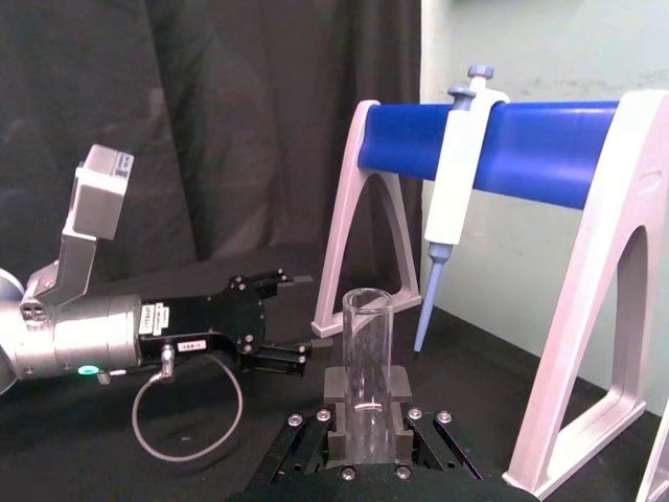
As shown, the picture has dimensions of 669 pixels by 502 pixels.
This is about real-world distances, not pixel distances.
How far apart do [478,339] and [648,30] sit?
0.47 metres

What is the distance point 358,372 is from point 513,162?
0.23 meters

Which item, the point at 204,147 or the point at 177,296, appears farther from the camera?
the point at 204,147

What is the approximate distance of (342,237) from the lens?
19.72 inches

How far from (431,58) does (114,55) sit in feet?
1.90

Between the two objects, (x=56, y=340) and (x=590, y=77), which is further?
(x=590, y=77)

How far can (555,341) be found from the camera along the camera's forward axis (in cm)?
27.8

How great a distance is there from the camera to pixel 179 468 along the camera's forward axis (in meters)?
0.34

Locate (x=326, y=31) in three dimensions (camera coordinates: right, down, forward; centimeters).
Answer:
(-1.3, -40.4, 75.2)

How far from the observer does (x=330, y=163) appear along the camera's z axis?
2.775 ft

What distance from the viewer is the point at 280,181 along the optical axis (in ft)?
2.66

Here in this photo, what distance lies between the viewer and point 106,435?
0.37 metres

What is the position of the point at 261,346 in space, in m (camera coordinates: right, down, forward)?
(-0.057, 0.076, 0.328)

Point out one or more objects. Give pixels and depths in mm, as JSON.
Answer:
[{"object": "tube", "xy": [366, 357], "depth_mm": 139}]

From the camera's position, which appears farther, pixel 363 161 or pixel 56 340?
pixel 363 161

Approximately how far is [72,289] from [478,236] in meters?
0.74

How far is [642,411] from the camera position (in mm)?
374

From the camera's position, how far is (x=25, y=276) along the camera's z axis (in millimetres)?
628
